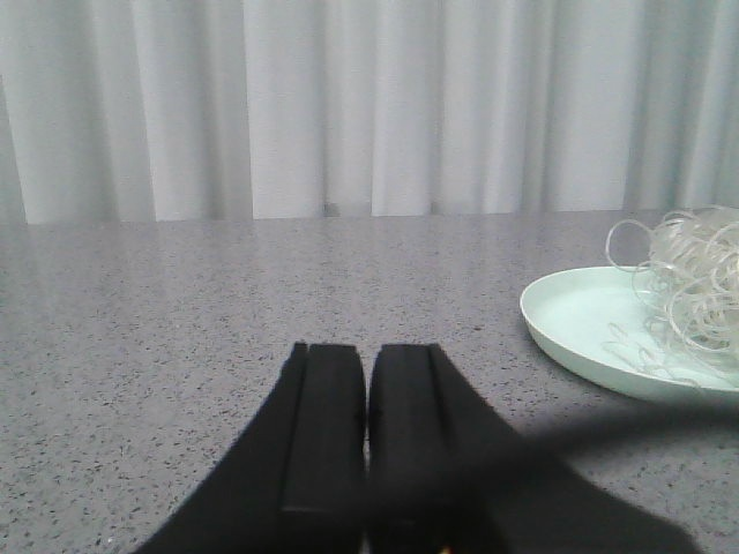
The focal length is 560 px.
How much distance separates the camera from pixel x=681, y=283?
Answer:
About 32.2cm
How much distance separates the camera from pixel x=271, y=170?
Answer:
About 71.6cm
How much distance separates the camera from pixel x=605, y=528?
Answer:
About 6.3cm
How much distance separates the camera from pixel x=159, y=515?
Answer:
About 23.6cm
How much distance separates the camera from pixel x=281, y=157?
Answer:
About 71.2cm
